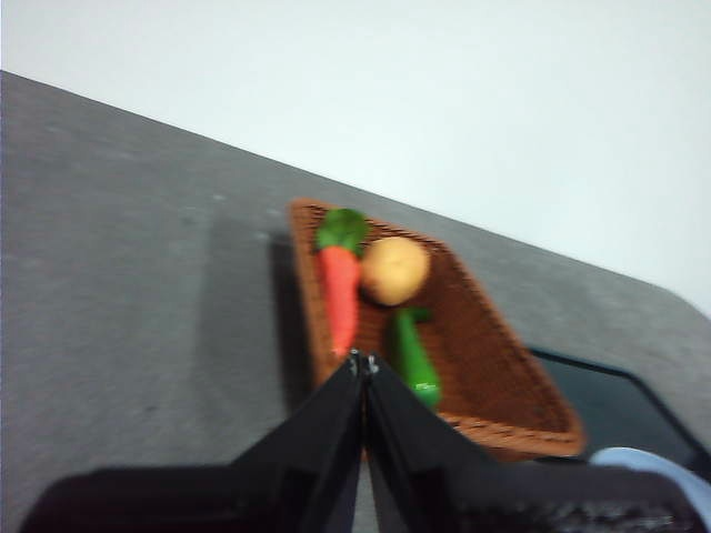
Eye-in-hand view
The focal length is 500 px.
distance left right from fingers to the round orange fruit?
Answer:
1 in to the right, approximately.
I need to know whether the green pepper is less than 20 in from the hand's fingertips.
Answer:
Yes.
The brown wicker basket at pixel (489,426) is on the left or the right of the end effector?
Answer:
Looks like right.
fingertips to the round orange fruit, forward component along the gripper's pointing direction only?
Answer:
The round orange fruit is 12 in ahead.
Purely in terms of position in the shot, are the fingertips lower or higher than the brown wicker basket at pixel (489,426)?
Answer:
The fingertips are higher in the shot.
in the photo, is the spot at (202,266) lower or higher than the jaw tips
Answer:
The spot at (202,266) is higher in the photo.
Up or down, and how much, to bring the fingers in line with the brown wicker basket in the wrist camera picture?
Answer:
Moving 5 in down aligns it.
